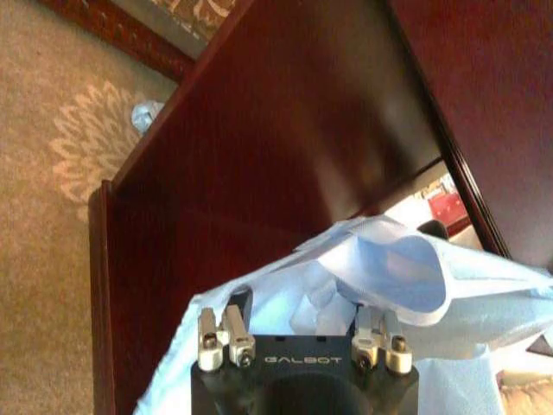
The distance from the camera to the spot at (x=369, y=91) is 614 mm.
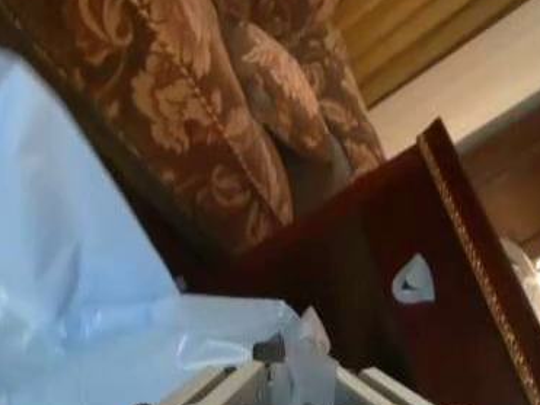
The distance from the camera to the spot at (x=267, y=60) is 1386 mm.
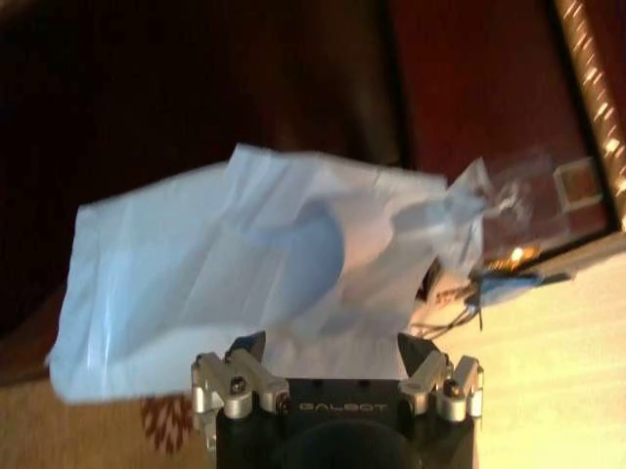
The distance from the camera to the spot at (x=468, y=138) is 281 mm.
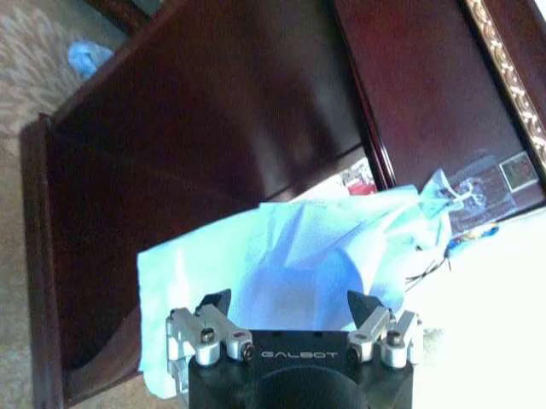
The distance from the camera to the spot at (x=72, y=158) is 599 mm.
